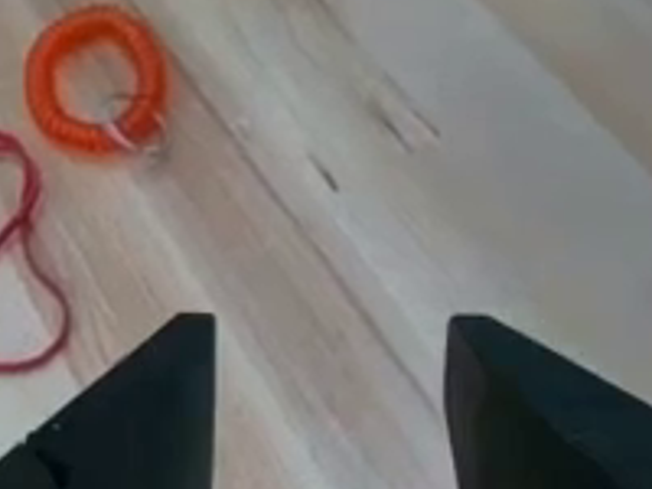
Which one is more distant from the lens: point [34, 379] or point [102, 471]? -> point [34, 379]
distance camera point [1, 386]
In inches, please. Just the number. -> 11.2
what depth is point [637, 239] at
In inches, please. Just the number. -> 12.3
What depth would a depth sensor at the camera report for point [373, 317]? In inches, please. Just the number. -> 11.8
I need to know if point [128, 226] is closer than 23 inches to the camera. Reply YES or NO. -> YES
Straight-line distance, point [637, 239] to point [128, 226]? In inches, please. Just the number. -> 5.8
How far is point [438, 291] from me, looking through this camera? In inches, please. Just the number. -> 11.9
